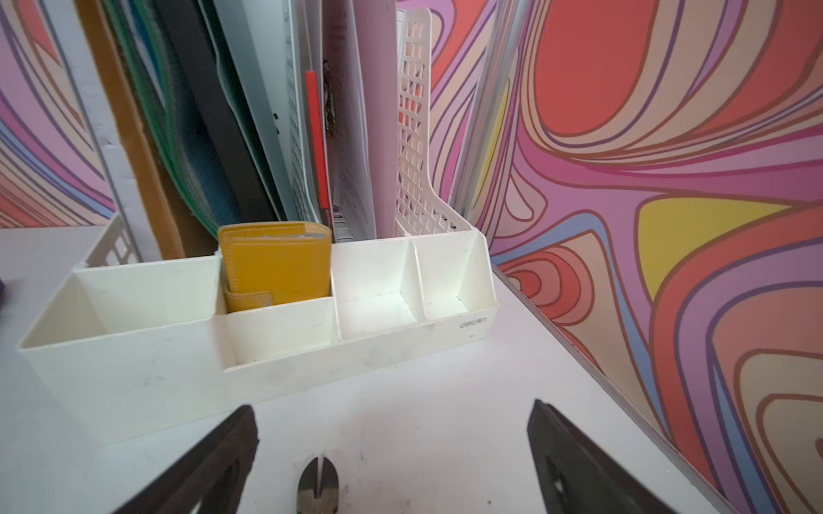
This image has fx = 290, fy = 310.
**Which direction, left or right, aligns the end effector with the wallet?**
left

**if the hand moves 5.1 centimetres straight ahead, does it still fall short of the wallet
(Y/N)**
Y

